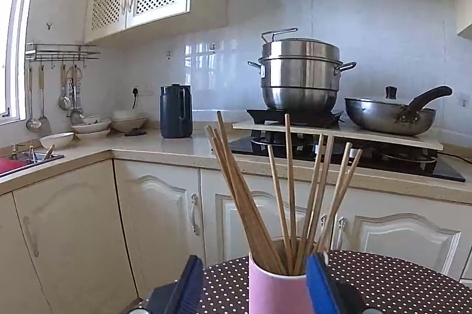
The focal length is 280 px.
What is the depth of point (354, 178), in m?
0.672
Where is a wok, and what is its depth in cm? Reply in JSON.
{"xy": [389, 115], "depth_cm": 73.9}
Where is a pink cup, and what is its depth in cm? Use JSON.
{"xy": [282, 311], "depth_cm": 26.4}
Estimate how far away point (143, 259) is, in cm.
112.1
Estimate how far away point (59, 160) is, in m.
0.816
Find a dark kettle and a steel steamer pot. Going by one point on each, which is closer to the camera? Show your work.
Dark kettle: pixel (176, 111), depth ~ 113.7 cm
Steel steamer pot: pixel (299, 76), depth ~ 84.9 cm
Comparison: 84.9 < 113.7
Answer: steel steamer pot
